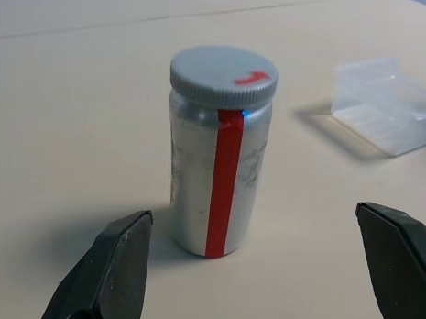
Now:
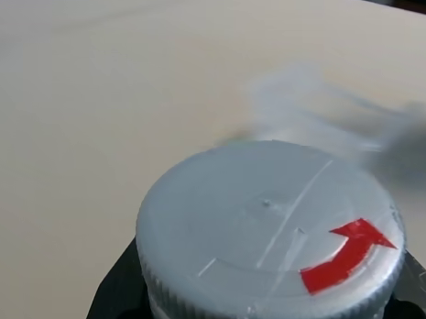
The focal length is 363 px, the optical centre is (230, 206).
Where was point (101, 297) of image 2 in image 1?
on the gripper
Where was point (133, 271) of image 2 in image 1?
on the gripper
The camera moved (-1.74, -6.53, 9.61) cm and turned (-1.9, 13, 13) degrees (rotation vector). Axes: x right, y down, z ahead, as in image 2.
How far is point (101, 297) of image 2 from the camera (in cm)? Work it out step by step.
Match in image 1: it moves with the camera, so can't triangulate
Depth by eye ~ 8.2 cm
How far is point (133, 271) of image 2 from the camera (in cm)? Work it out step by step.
Match in image 1: it moves with the camera, so can't triangulate
Depth by eye ~ 8.8 cm
